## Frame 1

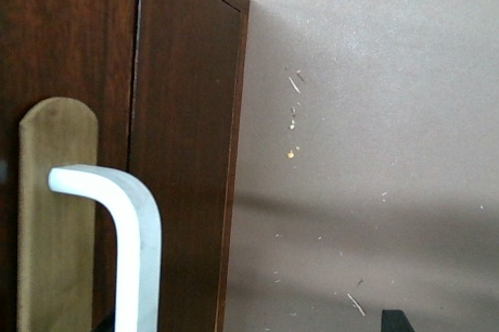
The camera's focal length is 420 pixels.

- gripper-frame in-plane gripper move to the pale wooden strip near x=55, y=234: Left by 6.2 centimeters; up by 4.3 centimeters
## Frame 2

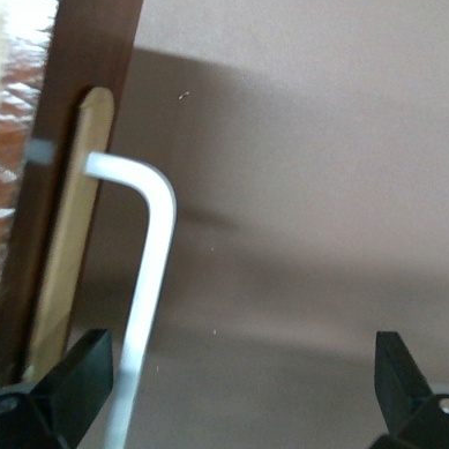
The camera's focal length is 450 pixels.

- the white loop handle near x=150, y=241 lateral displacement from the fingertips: Left by 3.0 centimeters
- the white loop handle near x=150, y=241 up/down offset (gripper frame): Up by 4.3 centimeters
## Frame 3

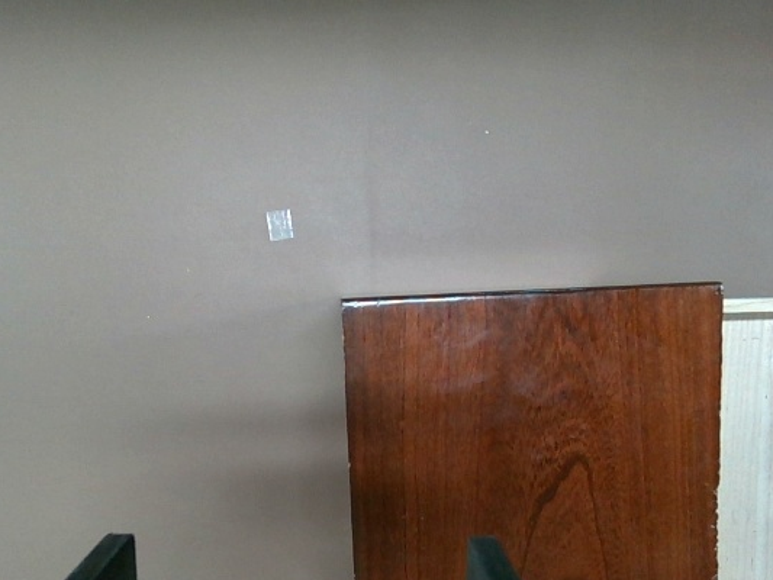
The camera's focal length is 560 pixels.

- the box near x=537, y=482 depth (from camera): 38.5 centimeters
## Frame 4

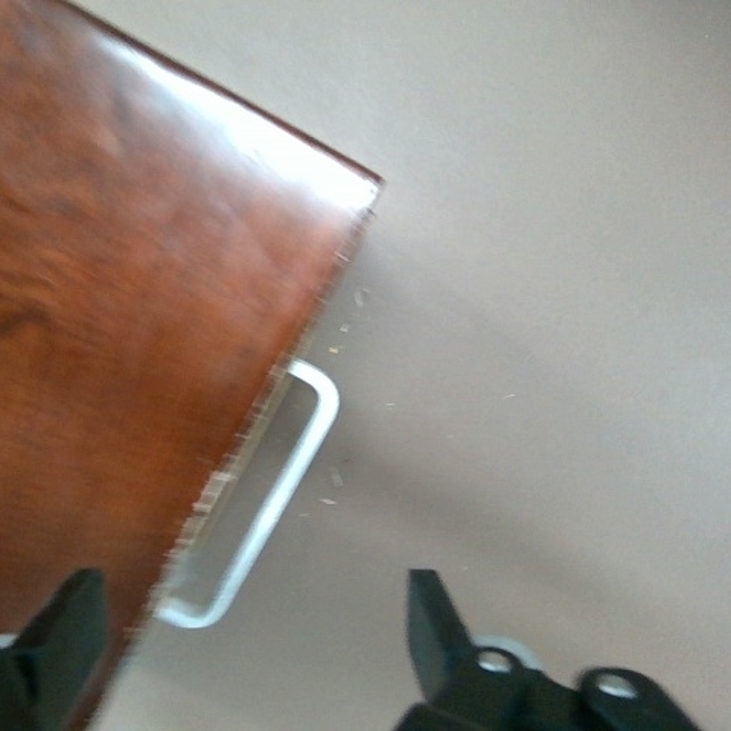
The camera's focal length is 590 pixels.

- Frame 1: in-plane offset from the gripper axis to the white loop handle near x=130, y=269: Left by 3.4 centimeters; up by 3.6 centimeters
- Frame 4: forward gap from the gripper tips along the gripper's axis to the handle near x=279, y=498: 30.9 centimeters
